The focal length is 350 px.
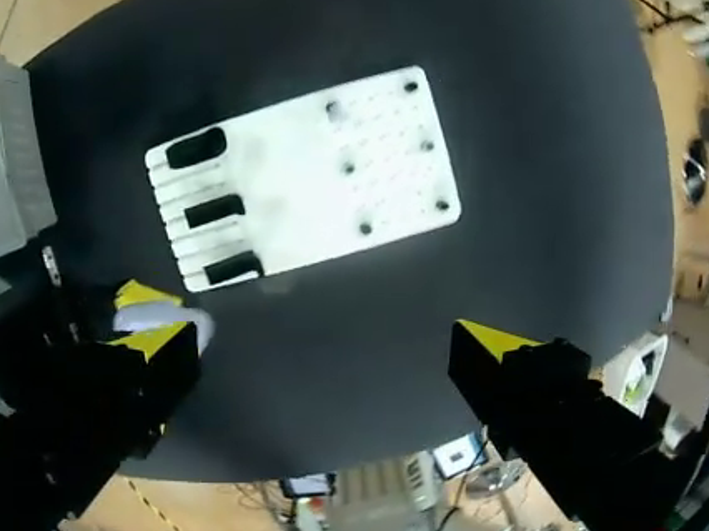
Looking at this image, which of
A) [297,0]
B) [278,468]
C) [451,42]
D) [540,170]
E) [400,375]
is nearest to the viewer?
[297,0]

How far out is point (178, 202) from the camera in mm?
322

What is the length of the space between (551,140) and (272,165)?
0.31m

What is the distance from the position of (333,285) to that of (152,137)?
24.8cm

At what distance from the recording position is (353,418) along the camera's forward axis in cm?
42.6

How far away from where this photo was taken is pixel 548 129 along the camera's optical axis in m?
0.33

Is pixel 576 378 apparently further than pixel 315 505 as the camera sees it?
No

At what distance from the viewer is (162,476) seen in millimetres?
460

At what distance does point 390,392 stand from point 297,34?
1.362 feet

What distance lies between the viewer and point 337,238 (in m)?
0.34

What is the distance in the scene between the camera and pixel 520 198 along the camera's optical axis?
1.157 ft

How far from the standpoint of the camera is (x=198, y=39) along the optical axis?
0.28m

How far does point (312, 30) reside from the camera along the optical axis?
28.6 cm

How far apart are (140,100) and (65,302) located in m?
0.23

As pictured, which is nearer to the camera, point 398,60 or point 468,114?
point 398,60

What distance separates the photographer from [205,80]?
0.960 ft

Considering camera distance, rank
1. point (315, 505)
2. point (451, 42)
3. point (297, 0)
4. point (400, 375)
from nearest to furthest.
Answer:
point (297, 0), point (451, 42), point (400, 375), point (315, 505)

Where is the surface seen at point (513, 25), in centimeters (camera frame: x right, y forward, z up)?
(18.3, 29.3, 25.4)

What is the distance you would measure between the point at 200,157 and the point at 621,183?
1.647 ft

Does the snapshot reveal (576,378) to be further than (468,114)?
No

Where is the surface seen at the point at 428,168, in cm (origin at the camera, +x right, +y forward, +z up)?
(7.3, 33.1, 9.3)

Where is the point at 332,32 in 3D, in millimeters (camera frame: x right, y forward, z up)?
(-20, 288, 225)

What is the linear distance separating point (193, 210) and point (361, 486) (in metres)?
0.63
